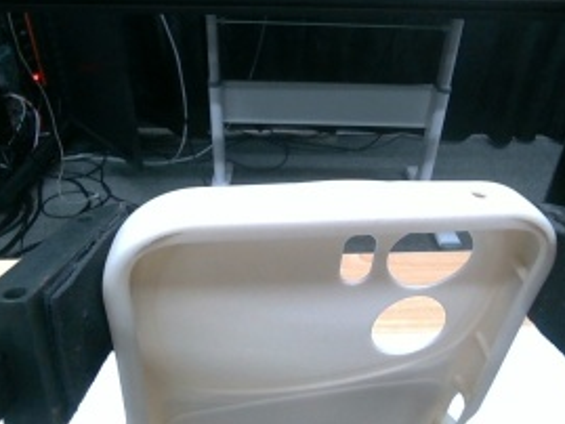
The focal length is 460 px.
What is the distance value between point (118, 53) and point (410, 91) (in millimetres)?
961

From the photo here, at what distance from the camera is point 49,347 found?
7.0 centimetres

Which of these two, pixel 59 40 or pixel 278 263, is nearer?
pixel 278 263

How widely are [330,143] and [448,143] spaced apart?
55.2cm

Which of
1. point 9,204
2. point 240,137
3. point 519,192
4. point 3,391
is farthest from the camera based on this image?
point 240,137

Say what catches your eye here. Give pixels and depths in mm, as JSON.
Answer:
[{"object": "cream phone case", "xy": [267, 349], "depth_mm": 93}]

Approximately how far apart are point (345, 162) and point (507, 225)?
181.9cm

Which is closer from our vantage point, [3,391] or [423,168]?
[3,391]

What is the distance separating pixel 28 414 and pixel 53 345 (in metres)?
0.01

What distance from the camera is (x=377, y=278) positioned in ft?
0.29

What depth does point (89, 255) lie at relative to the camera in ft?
0.26

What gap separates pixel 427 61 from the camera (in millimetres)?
1598

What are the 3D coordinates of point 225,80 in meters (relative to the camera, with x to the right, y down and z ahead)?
(-0.191, -0.444, 1.549)

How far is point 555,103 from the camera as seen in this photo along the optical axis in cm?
195.4

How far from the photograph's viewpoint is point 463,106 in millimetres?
1979

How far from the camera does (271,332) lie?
0.09 metres

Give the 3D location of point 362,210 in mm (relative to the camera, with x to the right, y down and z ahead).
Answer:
(13, 0, 76)

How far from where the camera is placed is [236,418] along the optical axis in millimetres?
102
